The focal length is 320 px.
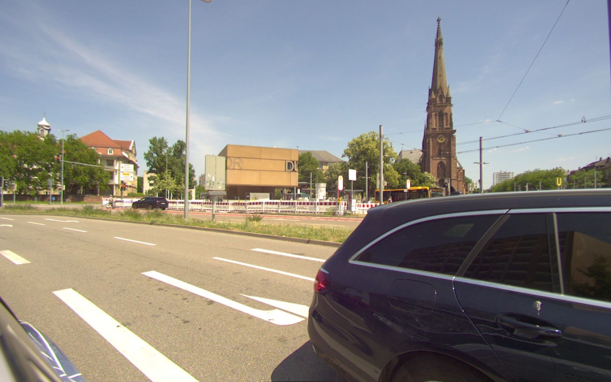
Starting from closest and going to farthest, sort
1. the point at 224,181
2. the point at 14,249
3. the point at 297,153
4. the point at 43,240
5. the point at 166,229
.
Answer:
the point at 14,249
the point at 43,240
the point at 166,229
the point at 224,181
the point at 297,153

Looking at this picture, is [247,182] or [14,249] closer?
[14,249]

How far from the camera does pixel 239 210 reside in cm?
3135

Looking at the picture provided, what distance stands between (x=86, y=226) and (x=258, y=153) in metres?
24.7

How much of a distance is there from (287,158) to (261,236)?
30.4 m

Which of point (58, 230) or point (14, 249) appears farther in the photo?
point (58, 230)

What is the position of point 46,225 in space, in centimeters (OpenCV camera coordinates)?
(-1384, 187, 1728)

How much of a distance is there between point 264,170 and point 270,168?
82cm

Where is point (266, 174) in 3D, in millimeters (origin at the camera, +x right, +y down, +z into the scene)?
(-4253, -1878, 39532)

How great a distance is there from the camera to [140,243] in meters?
9.88

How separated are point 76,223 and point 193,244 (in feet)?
42.3

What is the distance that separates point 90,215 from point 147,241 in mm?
15215

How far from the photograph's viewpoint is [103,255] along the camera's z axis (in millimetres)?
7911

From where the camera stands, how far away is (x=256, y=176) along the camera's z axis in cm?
3907

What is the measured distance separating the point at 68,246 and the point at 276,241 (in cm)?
626

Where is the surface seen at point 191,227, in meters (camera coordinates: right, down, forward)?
(-4.73, 1.58, 13.71)

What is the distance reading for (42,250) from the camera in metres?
8.91

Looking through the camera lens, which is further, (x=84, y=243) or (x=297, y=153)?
(x=297, y=153)

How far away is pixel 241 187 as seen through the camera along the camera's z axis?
40.7 m

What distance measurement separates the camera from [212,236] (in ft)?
37.4

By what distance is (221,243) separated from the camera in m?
9.69

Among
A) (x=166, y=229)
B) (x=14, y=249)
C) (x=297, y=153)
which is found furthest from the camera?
(x=297, y=153)

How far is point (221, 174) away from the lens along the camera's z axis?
15.5m
